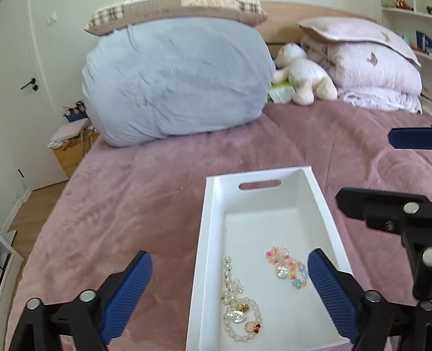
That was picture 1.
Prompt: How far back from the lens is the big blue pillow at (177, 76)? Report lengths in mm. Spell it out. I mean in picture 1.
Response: Five hundred thirty-two millimetres

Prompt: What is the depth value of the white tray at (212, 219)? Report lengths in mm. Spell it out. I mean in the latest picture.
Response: Three hundred five millimetres

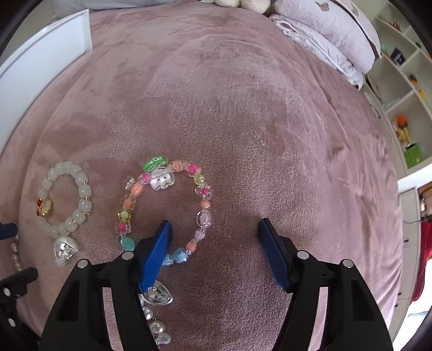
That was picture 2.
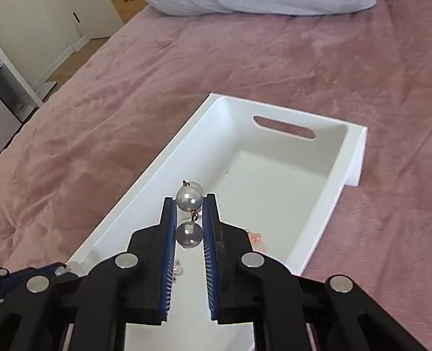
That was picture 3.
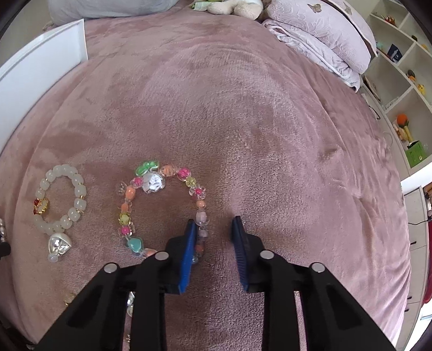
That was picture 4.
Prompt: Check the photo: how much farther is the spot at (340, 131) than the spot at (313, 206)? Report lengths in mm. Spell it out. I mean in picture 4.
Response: One hundred fifty millimetres

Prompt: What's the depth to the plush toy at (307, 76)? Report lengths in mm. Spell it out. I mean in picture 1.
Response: Seven hundred eighty-five millimetres

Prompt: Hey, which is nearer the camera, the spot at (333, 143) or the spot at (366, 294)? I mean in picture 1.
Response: The spot at (366, 294)

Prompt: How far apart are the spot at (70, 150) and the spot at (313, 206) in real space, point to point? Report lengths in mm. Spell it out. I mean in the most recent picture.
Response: Two hundred forty-one millimetres

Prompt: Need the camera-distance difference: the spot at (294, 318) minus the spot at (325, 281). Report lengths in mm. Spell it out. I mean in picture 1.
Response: One hundred fifty-six millimetres

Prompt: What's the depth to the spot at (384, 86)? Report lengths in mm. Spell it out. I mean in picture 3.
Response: Three hundred sixty-five millimetres

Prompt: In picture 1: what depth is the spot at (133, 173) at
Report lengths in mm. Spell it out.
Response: Five hundred sixty millimetres

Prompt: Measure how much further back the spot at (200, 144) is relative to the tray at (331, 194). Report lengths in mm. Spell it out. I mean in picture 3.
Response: One hundred twelve millimetres

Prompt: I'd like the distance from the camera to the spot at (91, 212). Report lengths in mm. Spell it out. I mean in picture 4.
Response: One hundred two millimetres

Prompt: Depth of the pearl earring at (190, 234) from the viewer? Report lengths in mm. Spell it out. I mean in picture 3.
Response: One hundred eleven millimetres

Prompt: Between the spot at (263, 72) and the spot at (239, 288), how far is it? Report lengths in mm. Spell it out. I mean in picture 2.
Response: Two hundred thirty-six millimetres

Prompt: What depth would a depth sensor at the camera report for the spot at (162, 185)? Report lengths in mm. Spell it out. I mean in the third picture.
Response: Two hundred ninety-nine millimetres

